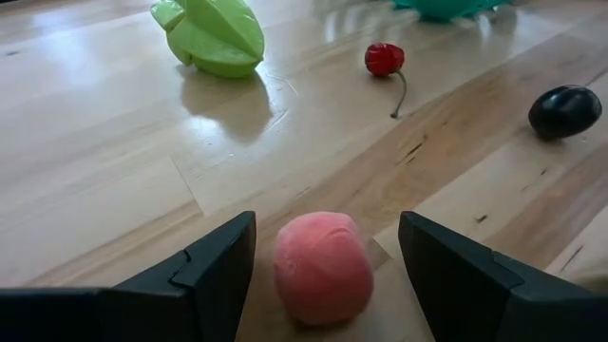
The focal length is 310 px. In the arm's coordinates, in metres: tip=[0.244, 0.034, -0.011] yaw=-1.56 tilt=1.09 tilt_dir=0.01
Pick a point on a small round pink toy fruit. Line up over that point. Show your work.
Small round pink toy fruit: at (323, 268)
Going straight down, the gripper lands at: (333, 239)
Error right in the image ≈ -0.005 m
Error up in the image ≈ -0.024 m
Image right, in the arm's axes = (cos(yaw), sin(yaw)) = (cos(-1.56), sin(-1.56)) = (0.011, -1.000)
Image up, in the arm's axes = (-sin(yaw), cos(yaw)) = (1.000, 0.011)
Move = error right × image right + error up × image up = -0.005 × (0.011, -1.000) + (-0.024) × (1.000, 0.011) = (-0.024, 0.005) m
Target = tip + move = (0.244, 0.034) + (-0.024, 0.005) = (0.220, 0.039) m
Length of the move = √((-0.024)² + 0.005²) = 0.025 m
Already lined up (within 0.02 m)? 0.025 ≥ 0.02, so no
